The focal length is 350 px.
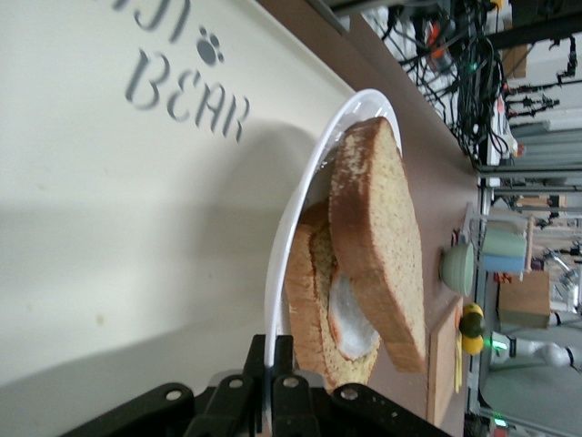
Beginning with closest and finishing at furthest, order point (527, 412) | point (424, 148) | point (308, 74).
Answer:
point (308, 74)
point (424, 148)
point (527, 412)

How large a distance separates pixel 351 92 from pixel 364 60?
57 millimetres

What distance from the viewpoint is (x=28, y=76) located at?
13.0 cm

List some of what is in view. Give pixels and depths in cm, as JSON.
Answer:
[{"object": "top slice", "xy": [377, 237], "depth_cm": 15.3}]

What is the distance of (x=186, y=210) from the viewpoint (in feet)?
0.63

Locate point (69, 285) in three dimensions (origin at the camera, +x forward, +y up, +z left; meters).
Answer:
(0.144, -0.026, 0.093)

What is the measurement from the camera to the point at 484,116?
43.77 inches

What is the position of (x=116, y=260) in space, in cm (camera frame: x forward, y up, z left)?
(16.1, -1.8, 8.1)

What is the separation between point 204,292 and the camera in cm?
20.4

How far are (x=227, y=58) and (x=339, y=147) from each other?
0.318ft

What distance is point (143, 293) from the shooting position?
17.2 centimetres

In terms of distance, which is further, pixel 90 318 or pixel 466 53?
pixel 466 53

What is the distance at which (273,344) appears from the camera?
137mm

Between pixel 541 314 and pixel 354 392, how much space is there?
2895 millimetres

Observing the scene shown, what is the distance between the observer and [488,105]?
1.08 m

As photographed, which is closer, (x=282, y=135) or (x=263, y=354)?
(x=263, y=354)

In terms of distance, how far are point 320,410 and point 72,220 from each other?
121mm

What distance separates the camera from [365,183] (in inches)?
6.00
